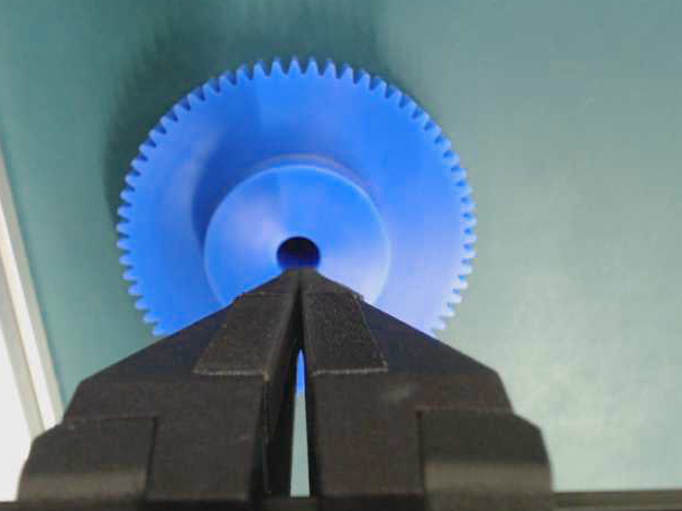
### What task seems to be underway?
Possibly picking up or placing a gear

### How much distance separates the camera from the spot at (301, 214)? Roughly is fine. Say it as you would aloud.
Twenty centimetres

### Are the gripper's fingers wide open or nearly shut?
The gripper's fingers are nearly shut, with their tips close together.

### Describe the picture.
A black two-fingered gripper is over a blue toothed gear with a raised hub and a central hole, on a plain greenish surface.

